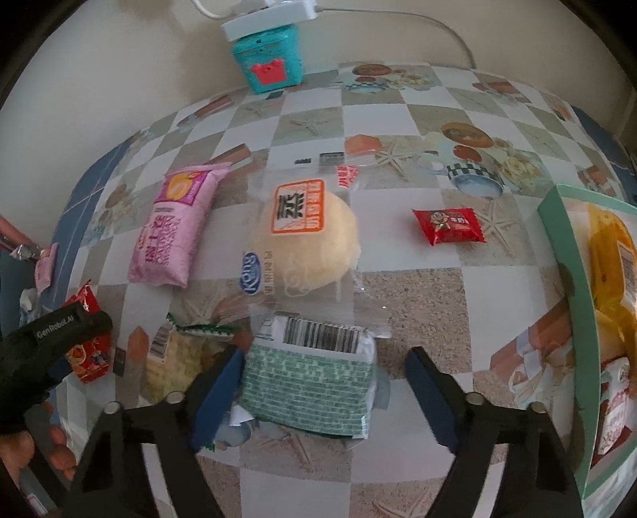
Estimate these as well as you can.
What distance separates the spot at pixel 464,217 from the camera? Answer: 0.126 meters
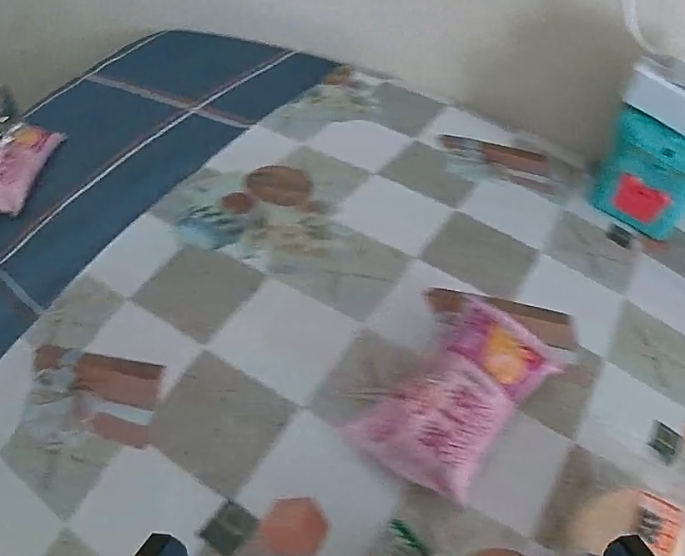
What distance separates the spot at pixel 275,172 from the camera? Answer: 0.379 meters
